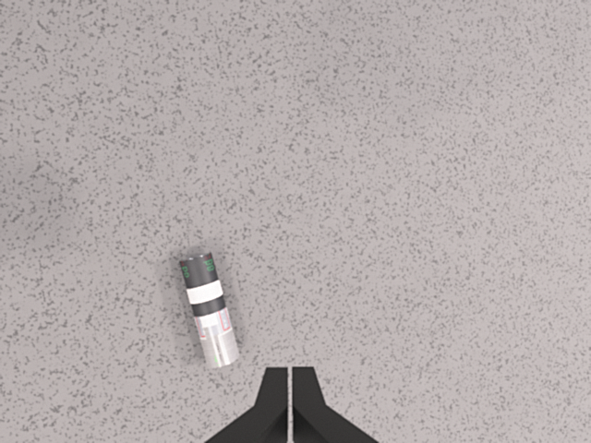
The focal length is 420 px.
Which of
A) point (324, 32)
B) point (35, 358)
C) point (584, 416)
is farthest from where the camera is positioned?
point (584, 416)

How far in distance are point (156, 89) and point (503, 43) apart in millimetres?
276

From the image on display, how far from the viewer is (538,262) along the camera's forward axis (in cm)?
34.9

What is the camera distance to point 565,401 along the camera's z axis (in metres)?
0.352

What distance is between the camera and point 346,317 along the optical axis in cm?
30.7

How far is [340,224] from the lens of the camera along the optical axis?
1.009 ft

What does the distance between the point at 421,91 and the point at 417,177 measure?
6.6 centimetres

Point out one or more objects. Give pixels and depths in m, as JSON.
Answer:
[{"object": "battery", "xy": [210, 310], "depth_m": 0.263}]

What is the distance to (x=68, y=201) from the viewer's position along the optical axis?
0.264 m

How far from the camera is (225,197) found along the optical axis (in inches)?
11.33

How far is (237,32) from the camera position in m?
0.293

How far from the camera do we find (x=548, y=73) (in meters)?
0.356

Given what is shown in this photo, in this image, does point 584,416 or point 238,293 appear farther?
point 584,416

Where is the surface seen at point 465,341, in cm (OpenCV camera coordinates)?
(13.3, 9.3, 33.1)

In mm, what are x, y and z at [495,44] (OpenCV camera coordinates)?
(162, -143, 344)

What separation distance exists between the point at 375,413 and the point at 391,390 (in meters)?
0.020

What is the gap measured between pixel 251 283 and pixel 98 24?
0.195 meters

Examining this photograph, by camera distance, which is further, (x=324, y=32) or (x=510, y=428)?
(x=510, y=428)
